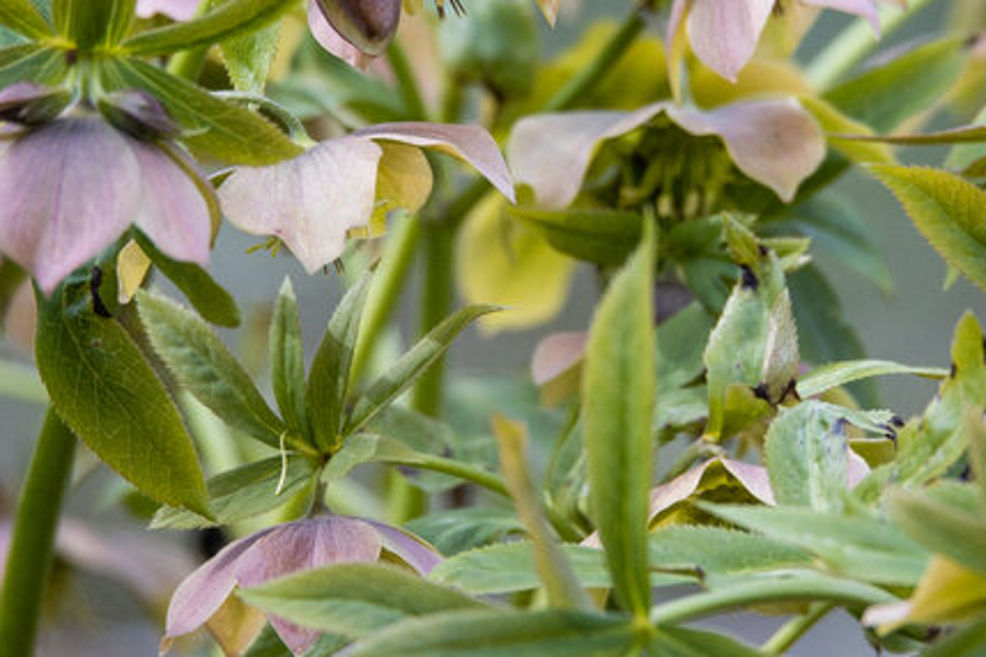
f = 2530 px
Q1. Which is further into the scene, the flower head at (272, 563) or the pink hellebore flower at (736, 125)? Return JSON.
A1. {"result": "pink hellebore flower"}

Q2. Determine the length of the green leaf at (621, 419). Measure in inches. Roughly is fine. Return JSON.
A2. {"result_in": 2}

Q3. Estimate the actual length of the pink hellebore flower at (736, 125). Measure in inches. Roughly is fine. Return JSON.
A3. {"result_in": 2}

